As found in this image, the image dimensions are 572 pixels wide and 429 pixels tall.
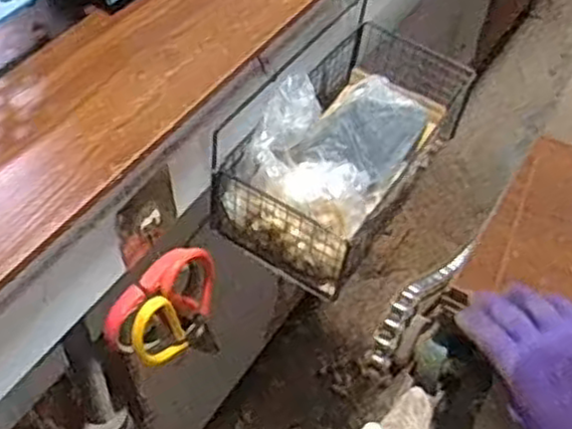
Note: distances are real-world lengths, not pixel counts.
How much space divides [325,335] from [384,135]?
85.7cm

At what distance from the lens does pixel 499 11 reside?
2.034 metres

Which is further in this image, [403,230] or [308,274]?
[403,230]

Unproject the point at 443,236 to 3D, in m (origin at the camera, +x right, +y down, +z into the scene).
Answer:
(0.373, 0.052, 1.760)

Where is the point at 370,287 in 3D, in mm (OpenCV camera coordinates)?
(186, 162, 1641)

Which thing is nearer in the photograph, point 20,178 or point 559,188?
point 20,178

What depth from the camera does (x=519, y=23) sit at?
85.65 inches

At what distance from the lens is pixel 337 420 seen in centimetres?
142.4

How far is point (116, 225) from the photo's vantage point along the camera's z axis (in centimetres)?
54.0

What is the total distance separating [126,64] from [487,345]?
0.351 metres

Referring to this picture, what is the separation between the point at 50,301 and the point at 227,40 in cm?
24.3

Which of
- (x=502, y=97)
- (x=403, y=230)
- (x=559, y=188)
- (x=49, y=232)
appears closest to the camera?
(x=49, y=232)

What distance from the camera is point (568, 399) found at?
20.65 inches

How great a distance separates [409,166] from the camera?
71.4cm

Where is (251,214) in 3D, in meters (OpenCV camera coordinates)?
(-0.030, 0.000, 0.643)

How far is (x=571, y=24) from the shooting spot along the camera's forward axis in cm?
238.1

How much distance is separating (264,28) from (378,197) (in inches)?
6.84

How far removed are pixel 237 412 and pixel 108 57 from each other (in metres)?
0.913

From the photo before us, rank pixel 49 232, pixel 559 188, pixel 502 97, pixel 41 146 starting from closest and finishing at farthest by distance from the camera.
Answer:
pixel 49 232 → pixel 41 146 → pixel 559 188 → pixel 502 97

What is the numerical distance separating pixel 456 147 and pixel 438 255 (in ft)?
1.194

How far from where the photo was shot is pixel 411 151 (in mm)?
722

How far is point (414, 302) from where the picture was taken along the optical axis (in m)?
0.731

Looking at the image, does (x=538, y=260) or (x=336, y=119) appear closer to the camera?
(x=538, y=260)
